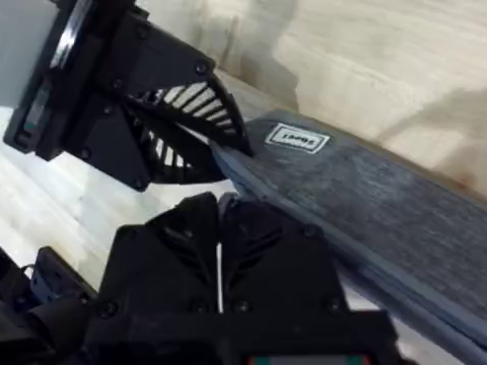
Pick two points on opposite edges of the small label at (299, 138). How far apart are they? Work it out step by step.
Actual size ~ 3.6 cm
Edge pixels: (270, 131), (324, 145)
Size in pixels = sqrt((324 - 270)**2 + (145 - 131)**2) = 56 px
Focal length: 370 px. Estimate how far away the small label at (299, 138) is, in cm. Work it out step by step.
Distance = focal length * actual size / size in pixels = 370 * 3.6 / 56 = 23.8 cm
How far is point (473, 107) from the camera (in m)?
0.23
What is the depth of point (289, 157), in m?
0.23
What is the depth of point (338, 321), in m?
0.10
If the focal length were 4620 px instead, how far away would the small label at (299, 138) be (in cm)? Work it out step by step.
Distance = focal length * actual size / size in pixels = 4620 * 3.6 / 56 = 297.0 cm
